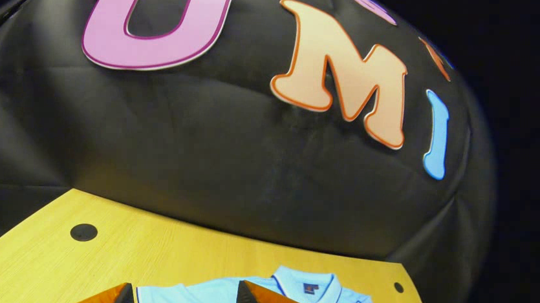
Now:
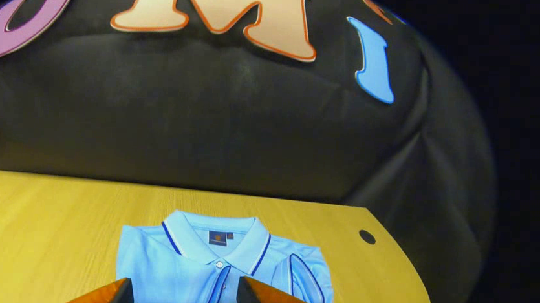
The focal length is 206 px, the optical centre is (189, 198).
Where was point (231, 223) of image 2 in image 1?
[317, 277]
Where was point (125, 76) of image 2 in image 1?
[268, 145]
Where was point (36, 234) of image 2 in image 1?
[163, 280]
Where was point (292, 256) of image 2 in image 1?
[357, 302]
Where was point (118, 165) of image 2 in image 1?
[232, 218]
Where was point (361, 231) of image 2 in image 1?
[395, 283]
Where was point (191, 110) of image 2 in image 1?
[309, 185]
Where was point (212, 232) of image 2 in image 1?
[305, 284]
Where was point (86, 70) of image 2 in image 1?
[233, 127]
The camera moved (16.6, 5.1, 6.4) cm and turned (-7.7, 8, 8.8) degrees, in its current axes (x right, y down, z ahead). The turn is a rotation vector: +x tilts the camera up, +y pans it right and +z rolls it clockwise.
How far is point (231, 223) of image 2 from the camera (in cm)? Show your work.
Same point in image 1: (317, 277)
Lens distortion: too large to triangulate
Depth by eye ≈ 32.3 cm
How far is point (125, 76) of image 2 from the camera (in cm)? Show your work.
Same point in image 1: (268, 145)
Lens distortion: too large to triangulate
Depth by eye ≈ 25.4 cm
